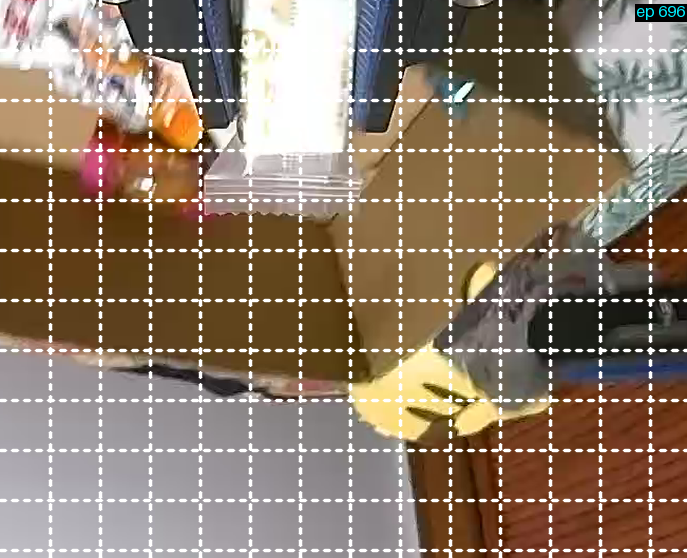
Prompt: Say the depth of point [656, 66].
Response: 36.8 centimeters.

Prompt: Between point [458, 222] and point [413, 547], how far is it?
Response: 205.0 centimeters.

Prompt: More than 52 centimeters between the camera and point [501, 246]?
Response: No.

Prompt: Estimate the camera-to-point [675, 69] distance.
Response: 37.1 centimeters.

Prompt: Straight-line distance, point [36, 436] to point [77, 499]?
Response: 22.8 centimeters.

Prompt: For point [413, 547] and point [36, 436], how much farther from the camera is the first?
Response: 40.8 centimeters.

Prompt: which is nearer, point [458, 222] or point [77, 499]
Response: Point [458, 222].

